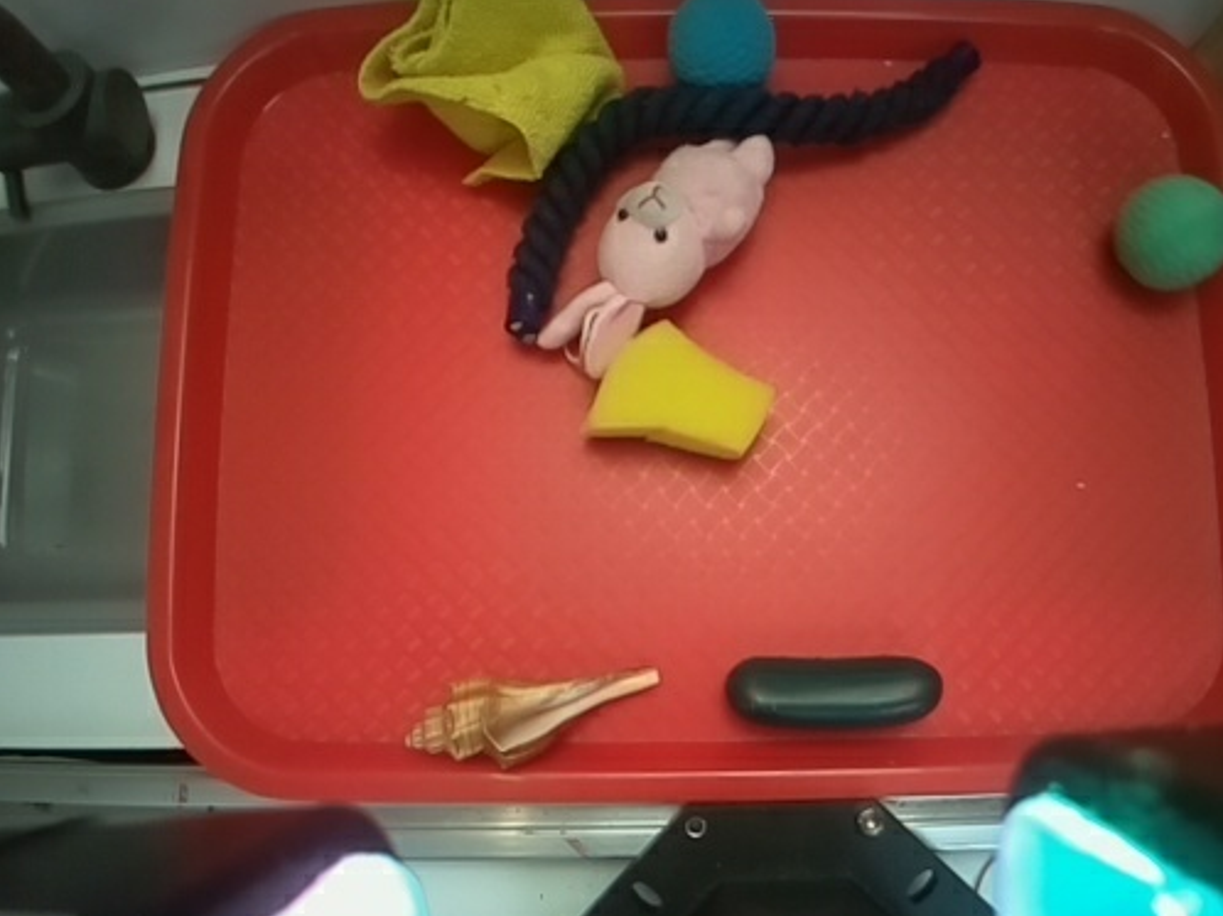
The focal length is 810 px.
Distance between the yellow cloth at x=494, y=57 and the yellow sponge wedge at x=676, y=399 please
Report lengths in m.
0.138 m
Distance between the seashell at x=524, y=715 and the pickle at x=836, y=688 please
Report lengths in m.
0.104 m
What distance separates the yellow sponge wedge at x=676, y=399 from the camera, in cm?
27.5 cm
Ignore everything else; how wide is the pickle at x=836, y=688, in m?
0.023 m
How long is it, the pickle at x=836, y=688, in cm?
7.1 cm
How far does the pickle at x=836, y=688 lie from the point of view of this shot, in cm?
26.8 cm
